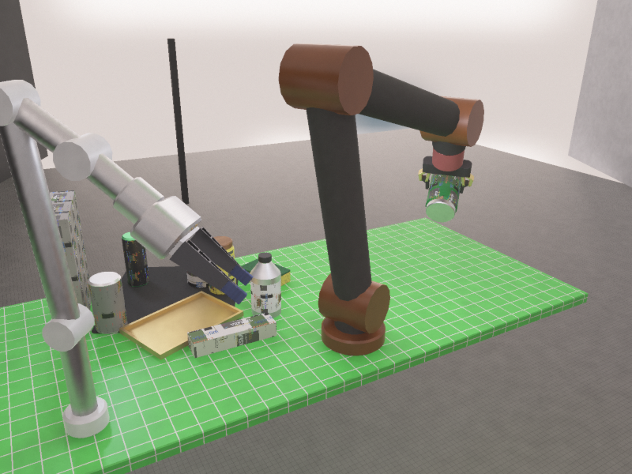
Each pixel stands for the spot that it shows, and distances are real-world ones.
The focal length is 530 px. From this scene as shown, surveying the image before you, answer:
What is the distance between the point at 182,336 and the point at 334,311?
334mm

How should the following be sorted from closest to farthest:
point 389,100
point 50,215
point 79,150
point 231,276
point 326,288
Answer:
point 79,150 → point 50,215 → point 389,100 → point 326,288 → point 231,276

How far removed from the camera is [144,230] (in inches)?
26.14

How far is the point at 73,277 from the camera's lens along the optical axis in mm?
1107

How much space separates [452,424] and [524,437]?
252 mm

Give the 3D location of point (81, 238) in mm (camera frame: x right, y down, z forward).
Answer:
(-551, 3, 1256)

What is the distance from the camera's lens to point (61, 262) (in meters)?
0.777

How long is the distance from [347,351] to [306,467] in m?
0.869

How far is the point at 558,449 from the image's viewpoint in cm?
185.1

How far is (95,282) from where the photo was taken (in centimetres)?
111.2

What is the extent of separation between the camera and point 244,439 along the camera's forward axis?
6.166 feet

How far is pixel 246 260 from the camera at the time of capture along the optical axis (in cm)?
151.2

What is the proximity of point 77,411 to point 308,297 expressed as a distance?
0.597 m

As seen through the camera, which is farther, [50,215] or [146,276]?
[146,276]

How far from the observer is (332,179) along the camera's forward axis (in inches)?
35.89

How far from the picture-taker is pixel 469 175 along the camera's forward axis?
52.16 inches

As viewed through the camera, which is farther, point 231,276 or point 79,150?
point 231,276

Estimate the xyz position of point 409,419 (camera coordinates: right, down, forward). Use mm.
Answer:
(347, 678, 1979)

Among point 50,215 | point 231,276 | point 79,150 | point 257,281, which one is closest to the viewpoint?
point 79,150

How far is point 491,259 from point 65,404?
1.139m

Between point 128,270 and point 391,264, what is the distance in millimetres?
700

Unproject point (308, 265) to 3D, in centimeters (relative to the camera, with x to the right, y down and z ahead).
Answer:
(-2.1, 8.0, 148.2)
